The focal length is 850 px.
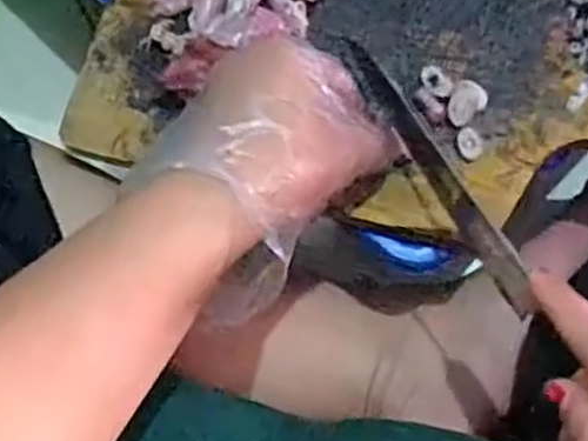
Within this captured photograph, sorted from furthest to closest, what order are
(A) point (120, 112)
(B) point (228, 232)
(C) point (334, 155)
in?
(A) point (120, 112) > (C) point (334, 155) > (B) point (228, 232)

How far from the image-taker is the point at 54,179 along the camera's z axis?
45.7 cm

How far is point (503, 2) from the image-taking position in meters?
0.462

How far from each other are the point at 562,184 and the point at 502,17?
6.00 inches

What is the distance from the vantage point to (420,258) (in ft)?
1.441

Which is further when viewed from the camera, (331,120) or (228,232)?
(331,120)

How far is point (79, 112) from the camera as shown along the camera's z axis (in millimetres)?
448

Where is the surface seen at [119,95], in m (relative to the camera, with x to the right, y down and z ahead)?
(-0.091, -0.066, 0.453)

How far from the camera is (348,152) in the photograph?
14.59 inches

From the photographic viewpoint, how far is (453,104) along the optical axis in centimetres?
43.2

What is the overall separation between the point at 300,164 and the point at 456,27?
16.2cm

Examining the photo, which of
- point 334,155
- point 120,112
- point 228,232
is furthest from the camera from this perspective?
point 120,112

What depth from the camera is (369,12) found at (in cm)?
46.2

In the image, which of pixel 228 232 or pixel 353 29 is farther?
pixel 353 29

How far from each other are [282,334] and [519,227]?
192mm

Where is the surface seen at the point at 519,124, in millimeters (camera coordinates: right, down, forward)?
(117, -50, 437)

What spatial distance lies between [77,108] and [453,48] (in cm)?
20.1

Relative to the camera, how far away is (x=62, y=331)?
0.303 meters

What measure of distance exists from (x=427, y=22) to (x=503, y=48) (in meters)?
0.043

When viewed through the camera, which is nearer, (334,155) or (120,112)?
(334,155)

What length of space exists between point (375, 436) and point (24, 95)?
400 mm

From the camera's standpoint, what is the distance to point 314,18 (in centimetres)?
45.8

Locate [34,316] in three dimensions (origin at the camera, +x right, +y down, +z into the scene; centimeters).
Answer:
(-9.1, 3.4, 30.5)
